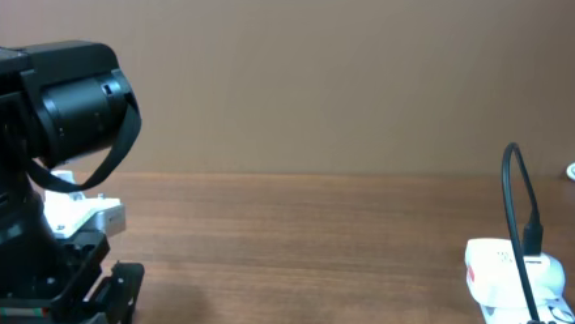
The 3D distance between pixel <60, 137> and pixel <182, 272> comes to 8.7 inches.
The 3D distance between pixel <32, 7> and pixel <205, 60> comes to 9.7 inches.
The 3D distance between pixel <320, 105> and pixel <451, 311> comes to 13.5 inches.
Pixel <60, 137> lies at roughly 10.0 inches from the camera.
